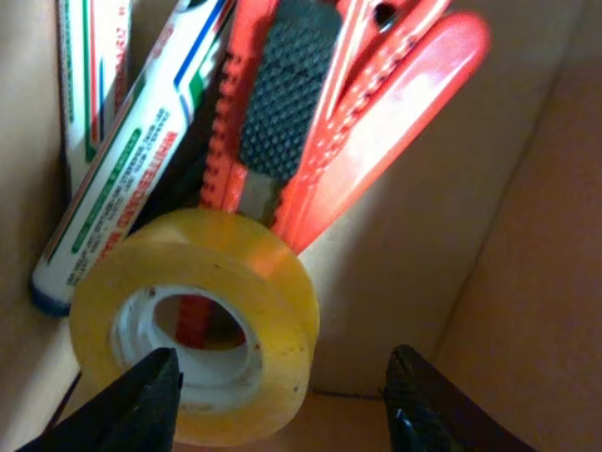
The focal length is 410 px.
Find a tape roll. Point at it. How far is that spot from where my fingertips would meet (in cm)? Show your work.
Where the fingertips would meet: pixel (272, 370), depth ≈ 9.5 cm
Tape roll: pixel (202, 252), depth ≈ 8.2 cm
Ahead = object depth - fingertip depth = 8.2 - 9.5 = -1.3 cm
Right of the fingertips ≈ -1.4 cm
Down from the fingertips ≈ -2.8 cm
Distance = √(ahead² + right² + down²) = √((-1.3)² + (-1.4)² + (-2.8)²) = 3.4 cm
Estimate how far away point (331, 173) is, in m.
0.095
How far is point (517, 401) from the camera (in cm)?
11.1
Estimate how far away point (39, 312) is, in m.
0.111
